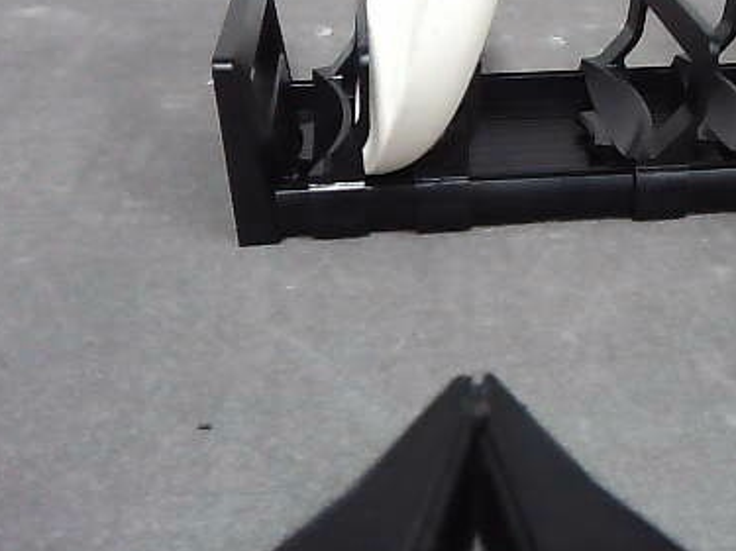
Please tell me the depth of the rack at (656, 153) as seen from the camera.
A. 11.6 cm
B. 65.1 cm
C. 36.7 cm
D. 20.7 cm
C.

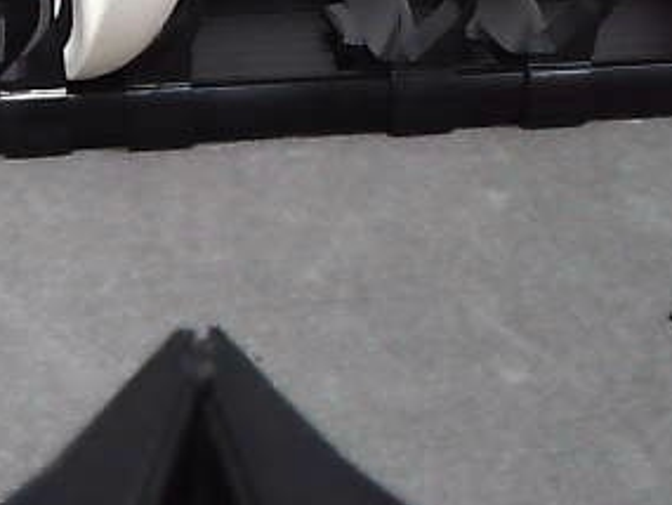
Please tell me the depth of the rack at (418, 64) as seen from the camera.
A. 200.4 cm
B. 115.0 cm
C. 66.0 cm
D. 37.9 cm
D.

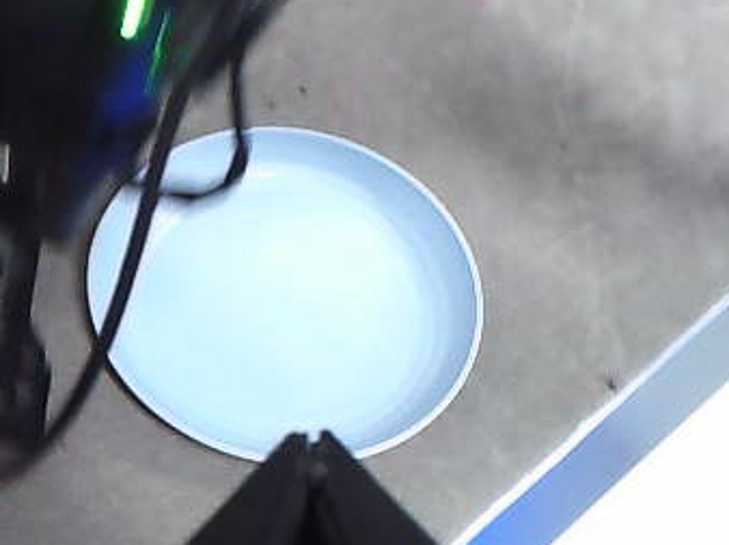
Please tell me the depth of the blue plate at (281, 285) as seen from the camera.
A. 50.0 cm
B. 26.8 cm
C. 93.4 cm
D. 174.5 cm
A.

